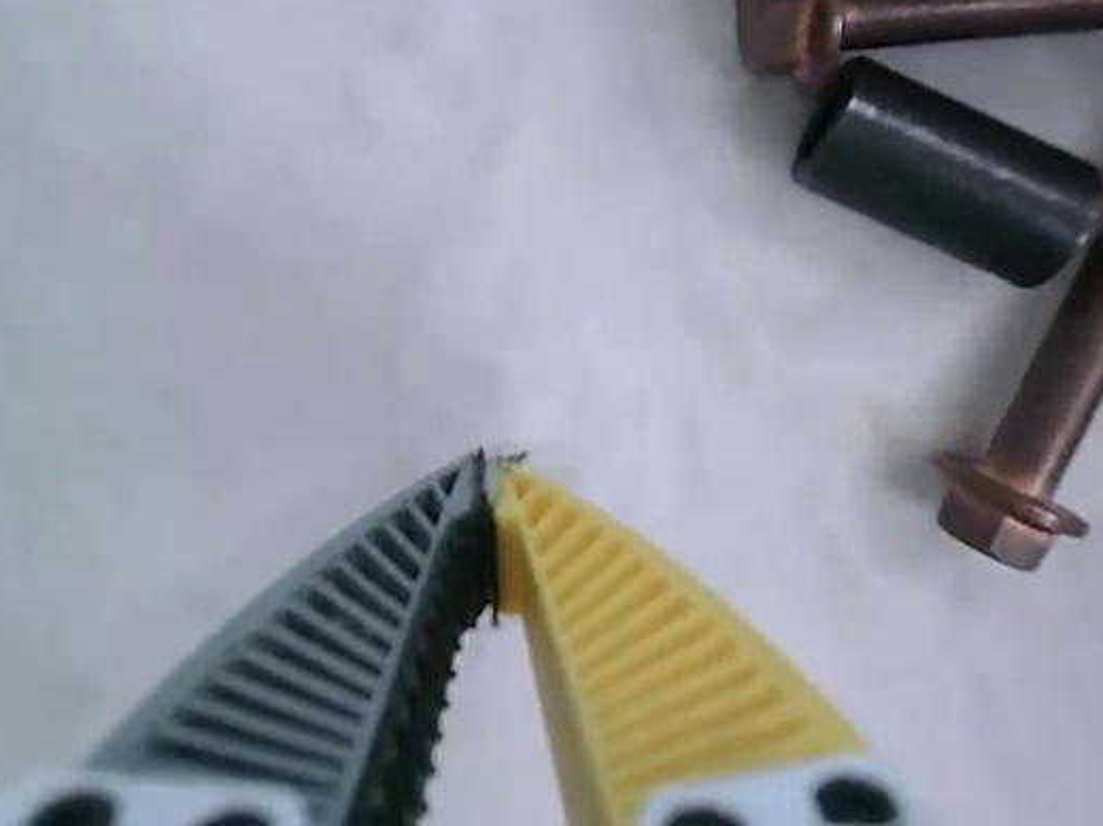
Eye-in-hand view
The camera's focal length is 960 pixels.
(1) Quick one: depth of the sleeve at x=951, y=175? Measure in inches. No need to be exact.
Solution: From where the picture was taken, the sleeve at x=951, y=175 is about 5in away.
